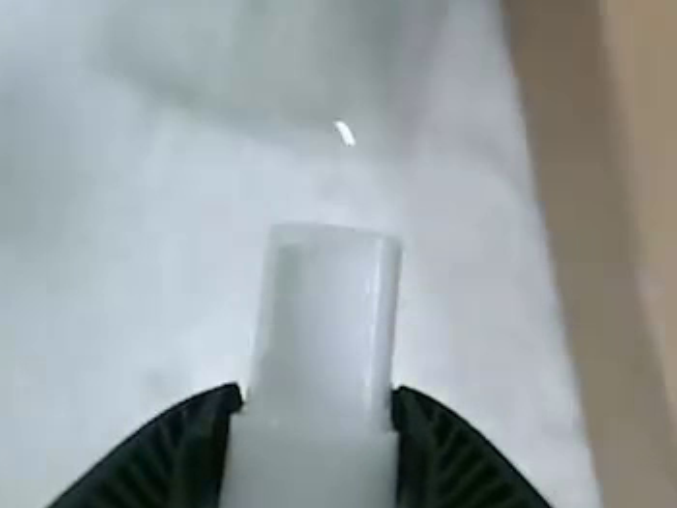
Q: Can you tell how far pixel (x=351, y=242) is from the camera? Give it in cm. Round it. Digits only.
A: 13
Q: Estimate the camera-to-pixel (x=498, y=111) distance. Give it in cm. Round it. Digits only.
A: 20
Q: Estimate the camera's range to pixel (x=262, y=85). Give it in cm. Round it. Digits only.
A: 20
